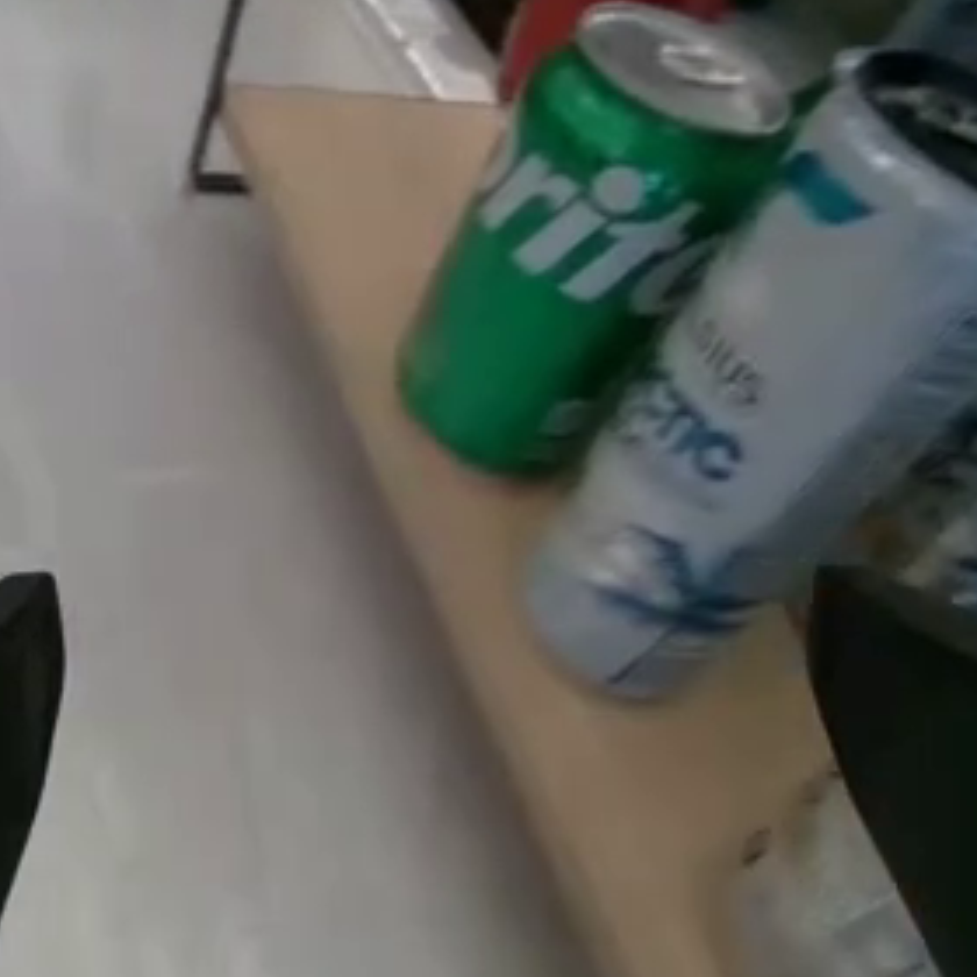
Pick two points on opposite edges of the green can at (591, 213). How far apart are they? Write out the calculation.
Physical span ~ 13.1 cm
Opposite edges: (433, 434), (720, 34)
Span in pixels = sqrt((720 - 433)**2 + (434 - 34)**2) = 492 px
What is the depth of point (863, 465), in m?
0.226
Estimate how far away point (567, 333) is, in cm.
29.4
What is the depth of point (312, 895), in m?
0.283
